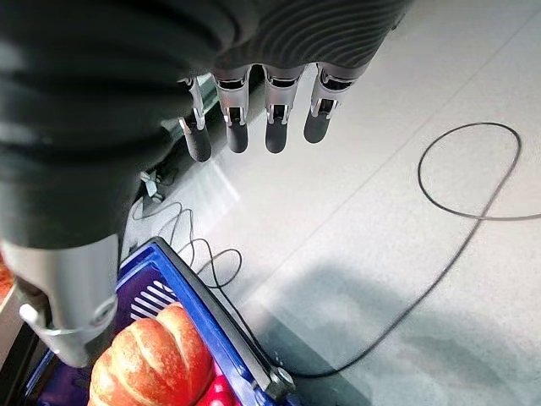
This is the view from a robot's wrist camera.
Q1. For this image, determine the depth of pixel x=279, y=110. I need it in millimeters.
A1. 162 mm.

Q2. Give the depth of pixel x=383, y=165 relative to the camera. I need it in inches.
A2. 28.0 in.

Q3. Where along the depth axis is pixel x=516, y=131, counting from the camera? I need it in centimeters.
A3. 55.5 cm.

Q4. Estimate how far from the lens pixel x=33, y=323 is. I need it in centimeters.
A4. 6.9 cm.

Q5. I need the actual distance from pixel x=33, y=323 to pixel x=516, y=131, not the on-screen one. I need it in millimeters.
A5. 798 mm.

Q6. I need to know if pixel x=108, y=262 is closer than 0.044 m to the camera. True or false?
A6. False.

